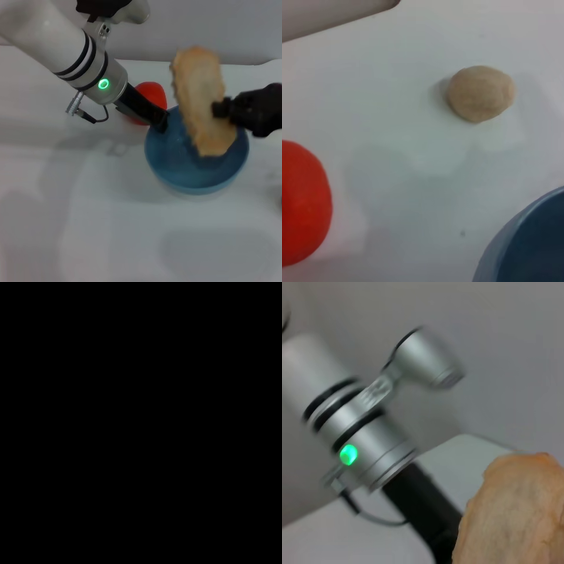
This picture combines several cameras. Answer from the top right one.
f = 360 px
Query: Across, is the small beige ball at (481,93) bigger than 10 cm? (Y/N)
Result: N
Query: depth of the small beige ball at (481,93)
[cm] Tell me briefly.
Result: The small beige ball at (481,93) lies at roughly 34.4 cm from the camera.
